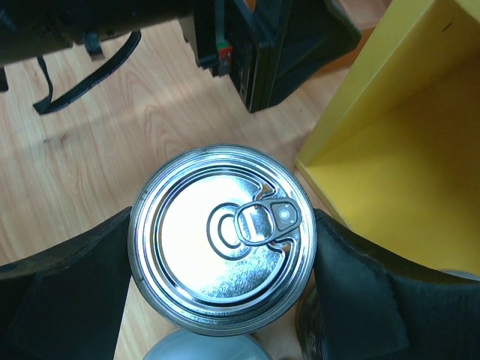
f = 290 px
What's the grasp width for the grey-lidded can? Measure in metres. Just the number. 0.075
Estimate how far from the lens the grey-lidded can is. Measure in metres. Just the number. 0.118
